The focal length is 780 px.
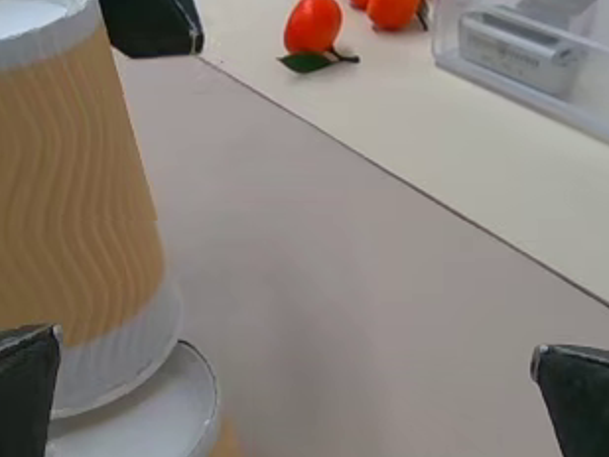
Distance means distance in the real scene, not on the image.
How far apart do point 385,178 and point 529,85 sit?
102mm

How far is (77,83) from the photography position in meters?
0.151

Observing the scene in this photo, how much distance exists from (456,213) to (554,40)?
11.5 centimetres

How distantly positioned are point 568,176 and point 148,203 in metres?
0.317

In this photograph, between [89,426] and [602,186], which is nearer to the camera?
[89,426]

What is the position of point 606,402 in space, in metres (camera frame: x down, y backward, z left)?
(0.019, -0.086, -0.033)

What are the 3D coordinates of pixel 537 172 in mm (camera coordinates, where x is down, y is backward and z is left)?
(-30, -445, -127)

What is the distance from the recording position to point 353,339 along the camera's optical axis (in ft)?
1.082

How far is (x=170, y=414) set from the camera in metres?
0.180

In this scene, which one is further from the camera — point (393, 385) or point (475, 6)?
point (475, 6)

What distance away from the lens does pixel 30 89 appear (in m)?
0.144

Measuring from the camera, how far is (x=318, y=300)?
0.352 metres

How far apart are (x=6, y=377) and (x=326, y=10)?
0.483 m

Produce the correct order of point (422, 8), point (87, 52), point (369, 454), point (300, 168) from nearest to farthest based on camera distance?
point (87, 52) → point (369, 454) → point (300, 168) → point (422, 8)

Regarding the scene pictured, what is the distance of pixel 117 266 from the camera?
0.167 m

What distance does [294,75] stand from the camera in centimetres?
56.2

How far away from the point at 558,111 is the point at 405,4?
0.164 metres

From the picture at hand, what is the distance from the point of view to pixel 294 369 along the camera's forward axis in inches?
12.44

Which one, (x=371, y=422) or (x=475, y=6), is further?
(x=475, y=6)

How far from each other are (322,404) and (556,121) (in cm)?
26.8

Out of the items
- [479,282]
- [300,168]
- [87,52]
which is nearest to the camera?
[87,52]

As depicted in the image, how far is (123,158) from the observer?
16.6cm

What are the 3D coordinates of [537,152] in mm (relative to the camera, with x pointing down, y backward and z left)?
(-42, -464, -132)
